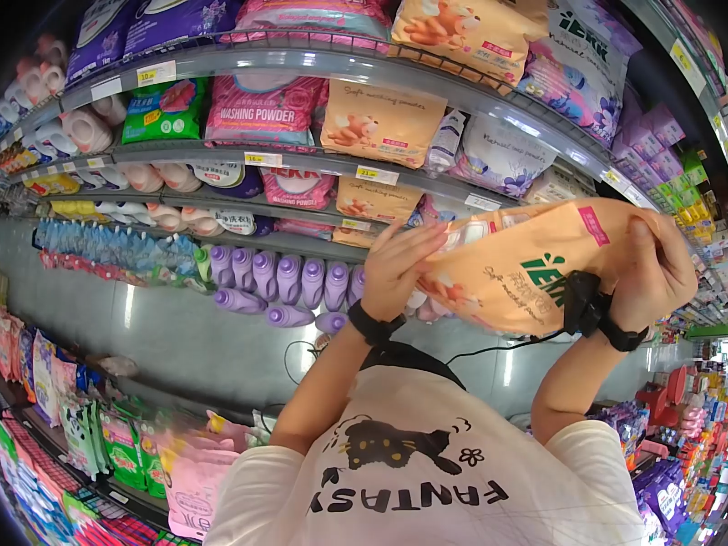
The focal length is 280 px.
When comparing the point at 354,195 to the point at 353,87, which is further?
the point at 354,195

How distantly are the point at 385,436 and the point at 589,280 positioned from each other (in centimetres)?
24.4

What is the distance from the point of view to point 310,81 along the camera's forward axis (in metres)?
0.493

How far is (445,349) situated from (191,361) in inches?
55.77

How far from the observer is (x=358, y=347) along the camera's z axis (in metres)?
0.326

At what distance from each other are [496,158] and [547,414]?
1.637ft

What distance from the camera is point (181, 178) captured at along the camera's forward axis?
0.811m

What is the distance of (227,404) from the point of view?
51.48 inches

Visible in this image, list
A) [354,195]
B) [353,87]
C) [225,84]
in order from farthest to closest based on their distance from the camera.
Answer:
[354,195] → [225,84] → [353,87]

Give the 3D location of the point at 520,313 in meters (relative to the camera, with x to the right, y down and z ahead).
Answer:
(0.177, 0.045, 0.280)

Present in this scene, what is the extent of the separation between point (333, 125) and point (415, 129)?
15.8 cm

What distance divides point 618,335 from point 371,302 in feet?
0.880

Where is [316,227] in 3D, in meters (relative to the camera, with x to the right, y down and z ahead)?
(-0.200, -0.194, 1.165)

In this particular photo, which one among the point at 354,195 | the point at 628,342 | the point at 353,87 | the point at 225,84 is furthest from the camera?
the point at 354,195

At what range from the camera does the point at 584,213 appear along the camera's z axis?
0.150 metres

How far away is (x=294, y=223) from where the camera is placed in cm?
118.3

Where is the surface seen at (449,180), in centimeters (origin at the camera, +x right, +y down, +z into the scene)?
(20.0, -22.3, 62.0)

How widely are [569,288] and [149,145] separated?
3.069 ft

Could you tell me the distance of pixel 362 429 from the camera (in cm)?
25.8

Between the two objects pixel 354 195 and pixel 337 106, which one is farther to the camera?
pixel 354 195

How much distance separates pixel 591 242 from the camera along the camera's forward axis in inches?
6.80

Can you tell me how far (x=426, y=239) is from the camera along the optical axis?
11.35 inches
